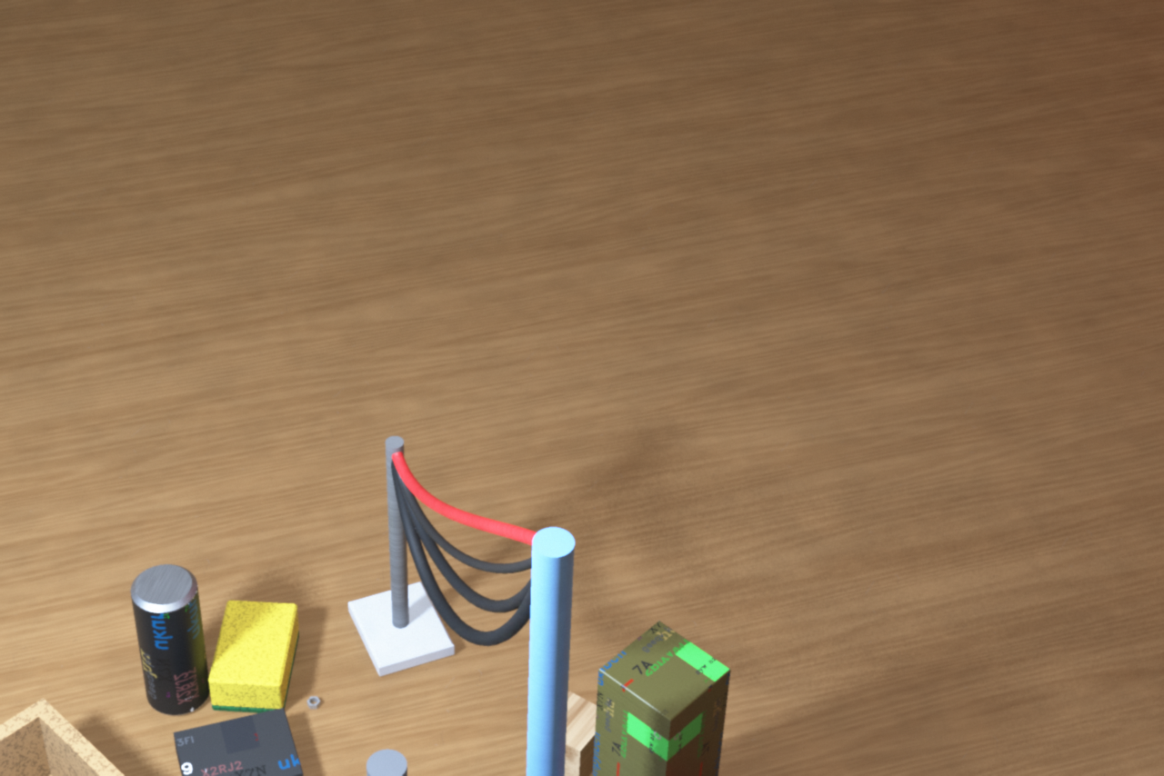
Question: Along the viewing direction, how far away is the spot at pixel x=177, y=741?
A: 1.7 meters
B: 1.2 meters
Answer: A

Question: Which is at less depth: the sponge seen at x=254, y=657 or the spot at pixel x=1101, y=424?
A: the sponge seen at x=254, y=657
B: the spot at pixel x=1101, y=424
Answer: A

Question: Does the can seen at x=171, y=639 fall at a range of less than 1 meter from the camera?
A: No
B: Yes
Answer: A

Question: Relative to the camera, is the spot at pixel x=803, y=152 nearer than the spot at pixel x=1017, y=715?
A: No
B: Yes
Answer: A

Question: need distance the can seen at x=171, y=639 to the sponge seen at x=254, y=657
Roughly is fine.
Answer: 0.1 meters

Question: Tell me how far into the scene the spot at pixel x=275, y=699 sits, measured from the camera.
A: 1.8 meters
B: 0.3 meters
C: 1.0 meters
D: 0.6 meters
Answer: A

